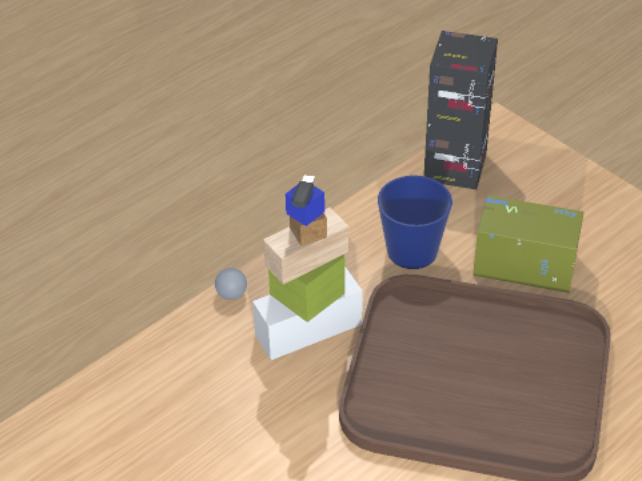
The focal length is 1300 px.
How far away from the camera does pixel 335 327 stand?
1547mm

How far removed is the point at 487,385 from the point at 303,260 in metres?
0.26

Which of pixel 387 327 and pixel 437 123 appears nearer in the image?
pixel 387 327

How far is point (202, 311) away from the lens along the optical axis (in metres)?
1.59

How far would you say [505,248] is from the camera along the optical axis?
5.166ft

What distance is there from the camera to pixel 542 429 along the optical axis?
1.45 m

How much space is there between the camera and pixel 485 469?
140.9 cm

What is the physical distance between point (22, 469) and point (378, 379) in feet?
1.36

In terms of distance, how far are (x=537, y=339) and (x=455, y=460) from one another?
0.21 metres

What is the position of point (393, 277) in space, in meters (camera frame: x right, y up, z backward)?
(0.088, -0.046, -1.596)

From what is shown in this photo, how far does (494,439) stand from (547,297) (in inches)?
8.36

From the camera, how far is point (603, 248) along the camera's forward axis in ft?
5.42

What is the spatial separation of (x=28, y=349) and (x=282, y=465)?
1344 millimetres

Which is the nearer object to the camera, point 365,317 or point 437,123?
point 365,317

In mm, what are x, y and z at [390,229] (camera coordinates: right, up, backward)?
(84, 13, -1585)

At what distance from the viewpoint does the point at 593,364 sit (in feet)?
4.98

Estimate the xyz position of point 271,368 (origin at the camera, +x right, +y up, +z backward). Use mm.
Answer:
(-58, -150, -1522)

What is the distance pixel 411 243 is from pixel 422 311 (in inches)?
3.30

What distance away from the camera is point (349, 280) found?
5.039ft

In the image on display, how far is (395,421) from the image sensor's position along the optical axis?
1.46m
